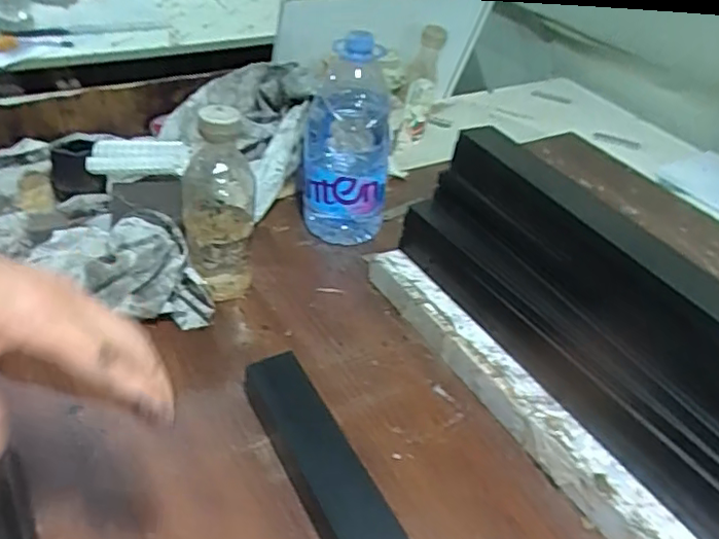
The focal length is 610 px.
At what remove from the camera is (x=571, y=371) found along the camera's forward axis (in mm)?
536

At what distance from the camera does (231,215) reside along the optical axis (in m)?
0.62

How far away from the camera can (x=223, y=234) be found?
2.057ft

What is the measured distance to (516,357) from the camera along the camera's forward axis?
1.923 ft

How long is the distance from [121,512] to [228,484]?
83 millimetres

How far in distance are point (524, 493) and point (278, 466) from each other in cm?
21.3

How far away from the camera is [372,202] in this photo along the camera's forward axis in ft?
2.40

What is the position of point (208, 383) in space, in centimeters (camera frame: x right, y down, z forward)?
(-14.7, 11.0, 58.9)

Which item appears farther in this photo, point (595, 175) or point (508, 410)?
point (595, 175)

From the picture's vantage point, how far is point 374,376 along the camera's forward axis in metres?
0.61

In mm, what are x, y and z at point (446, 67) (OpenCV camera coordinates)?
(134, -311, 932)

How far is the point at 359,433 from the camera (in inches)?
21.53

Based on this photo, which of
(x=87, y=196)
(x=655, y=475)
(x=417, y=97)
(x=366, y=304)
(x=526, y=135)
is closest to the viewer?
(x=655, y=475)

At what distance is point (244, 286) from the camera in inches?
26.53

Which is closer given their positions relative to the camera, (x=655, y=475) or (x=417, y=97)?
(x=655, y=475)

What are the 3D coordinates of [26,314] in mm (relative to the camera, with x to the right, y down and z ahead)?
(-146, 20, 266)

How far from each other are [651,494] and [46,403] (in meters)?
0.53

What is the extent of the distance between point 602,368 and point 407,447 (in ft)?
0.60

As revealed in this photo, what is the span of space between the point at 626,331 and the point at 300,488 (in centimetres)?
30.2

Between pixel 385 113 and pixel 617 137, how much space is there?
0.55 meters

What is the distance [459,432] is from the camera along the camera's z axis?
565mm

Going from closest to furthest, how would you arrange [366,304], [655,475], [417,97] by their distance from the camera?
[655,475] < [366,304] < [417,97]

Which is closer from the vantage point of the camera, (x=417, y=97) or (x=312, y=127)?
(x=312, y=127)
